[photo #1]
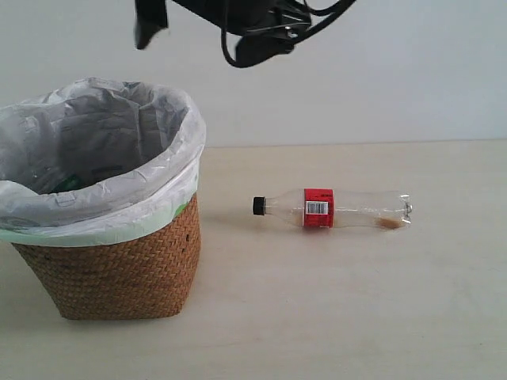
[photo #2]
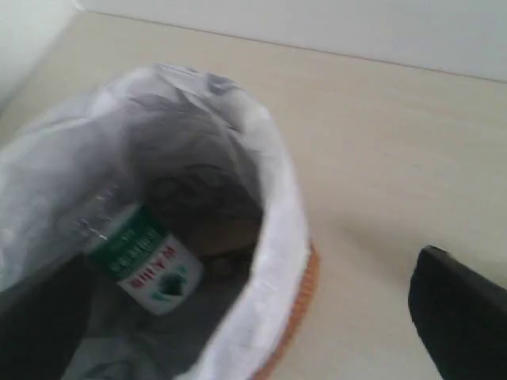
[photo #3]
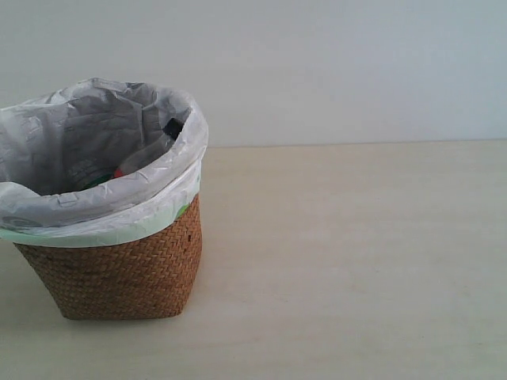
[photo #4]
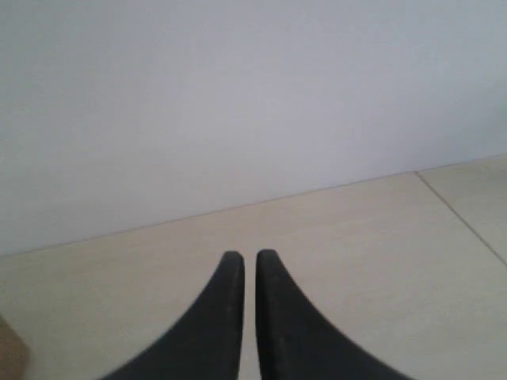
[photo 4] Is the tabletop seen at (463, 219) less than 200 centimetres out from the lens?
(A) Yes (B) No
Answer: (A) Yes
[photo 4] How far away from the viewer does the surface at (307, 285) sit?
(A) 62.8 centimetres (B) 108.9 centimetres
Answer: (A) 62.8 centimetres
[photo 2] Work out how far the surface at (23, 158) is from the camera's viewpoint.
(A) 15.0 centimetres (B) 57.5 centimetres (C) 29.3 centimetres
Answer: (C) 29.3 centimetres
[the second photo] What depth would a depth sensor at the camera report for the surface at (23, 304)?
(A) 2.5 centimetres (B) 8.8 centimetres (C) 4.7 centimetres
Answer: (B) 8.8 centimetres
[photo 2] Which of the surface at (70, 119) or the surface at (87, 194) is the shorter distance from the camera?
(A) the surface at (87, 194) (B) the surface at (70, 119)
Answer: (B) the surface at (70, 119)
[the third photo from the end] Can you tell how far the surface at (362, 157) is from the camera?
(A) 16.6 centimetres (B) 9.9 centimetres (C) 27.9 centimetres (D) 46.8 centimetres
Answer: (D) 46.8 centimetres
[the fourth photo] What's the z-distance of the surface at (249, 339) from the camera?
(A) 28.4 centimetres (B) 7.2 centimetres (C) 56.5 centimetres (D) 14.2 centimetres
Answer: (C) 56.5 centimetres
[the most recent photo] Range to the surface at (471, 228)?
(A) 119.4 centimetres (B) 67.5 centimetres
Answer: (B) 67.5 centimetres
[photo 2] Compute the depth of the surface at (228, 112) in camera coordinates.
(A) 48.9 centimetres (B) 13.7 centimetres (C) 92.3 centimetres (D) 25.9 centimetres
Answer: (D) 25.9 centimetres
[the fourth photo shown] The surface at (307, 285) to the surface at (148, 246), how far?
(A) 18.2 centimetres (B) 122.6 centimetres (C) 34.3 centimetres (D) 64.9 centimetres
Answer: (C) 34.3 centimetres
